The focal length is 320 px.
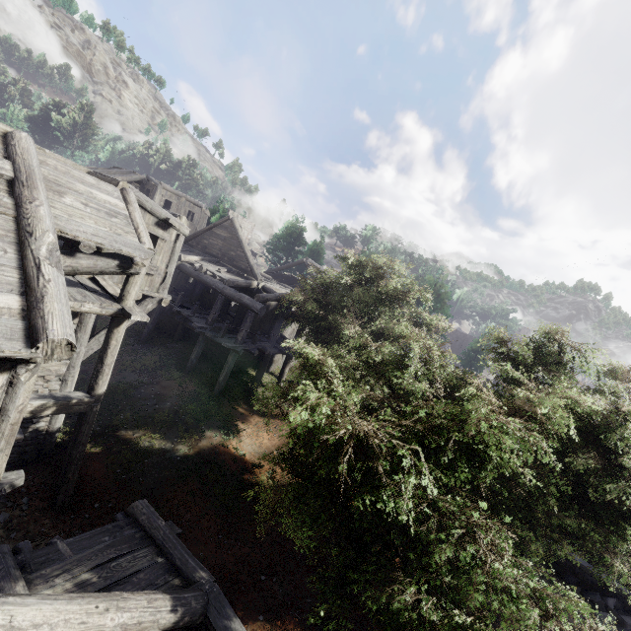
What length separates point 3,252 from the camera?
5.34 metres

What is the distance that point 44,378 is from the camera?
31.6 feet

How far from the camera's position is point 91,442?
11422 mm

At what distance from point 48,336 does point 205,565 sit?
7850 mm

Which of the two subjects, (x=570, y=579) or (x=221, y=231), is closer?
(x=570, y=579)

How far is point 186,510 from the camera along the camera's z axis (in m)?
10.2

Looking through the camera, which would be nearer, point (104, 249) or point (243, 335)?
point (104, 249)

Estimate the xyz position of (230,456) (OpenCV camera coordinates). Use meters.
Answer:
(-3.47, 5.76, 12.84)

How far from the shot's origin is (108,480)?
10.4 meters

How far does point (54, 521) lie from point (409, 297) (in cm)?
1383

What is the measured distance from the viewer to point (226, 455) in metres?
12.8

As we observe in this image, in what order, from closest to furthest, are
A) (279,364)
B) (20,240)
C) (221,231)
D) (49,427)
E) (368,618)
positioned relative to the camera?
(20,240) < (368,618) < (49,427) < (221,231) < (279,364)

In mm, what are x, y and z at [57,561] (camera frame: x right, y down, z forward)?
(-4137, 3947, 5062)

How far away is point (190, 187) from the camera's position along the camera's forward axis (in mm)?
78250

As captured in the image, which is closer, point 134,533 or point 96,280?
point 134,533

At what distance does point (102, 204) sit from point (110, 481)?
28.5 ft

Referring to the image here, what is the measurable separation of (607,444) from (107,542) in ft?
32.0

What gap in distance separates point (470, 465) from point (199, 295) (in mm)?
18553

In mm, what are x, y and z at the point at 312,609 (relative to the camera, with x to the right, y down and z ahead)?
(-90, 7645, 8195)

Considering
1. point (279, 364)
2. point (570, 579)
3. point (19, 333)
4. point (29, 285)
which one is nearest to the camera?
point (19, 333)

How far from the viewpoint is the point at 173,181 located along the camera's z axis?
249 feet

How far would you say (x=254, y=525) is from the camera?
409 inches

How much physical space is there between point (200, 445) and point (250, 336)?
708 cm
